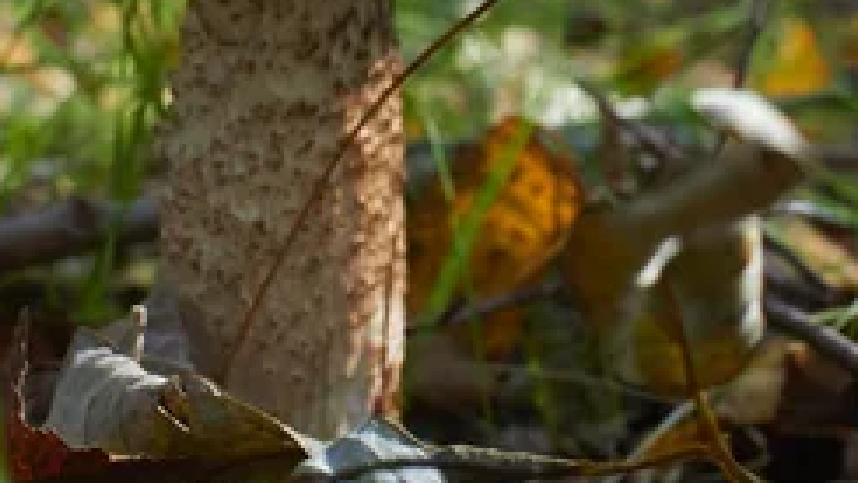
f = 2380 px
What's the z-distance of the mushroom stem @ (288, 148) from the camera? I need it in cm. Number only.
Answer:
32.7
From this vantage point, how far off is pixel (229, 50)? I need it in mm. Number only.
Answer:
328
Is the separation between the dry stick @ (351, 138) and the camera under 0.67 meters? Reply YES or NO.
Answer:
YES.
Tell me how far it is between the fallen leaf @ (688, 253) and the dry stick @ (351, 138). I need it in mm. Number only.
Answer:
50
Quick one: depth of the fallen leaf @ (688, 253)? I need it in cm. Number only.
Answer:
33.2
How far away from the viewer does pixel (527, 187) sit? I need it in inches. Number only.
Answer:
15.1
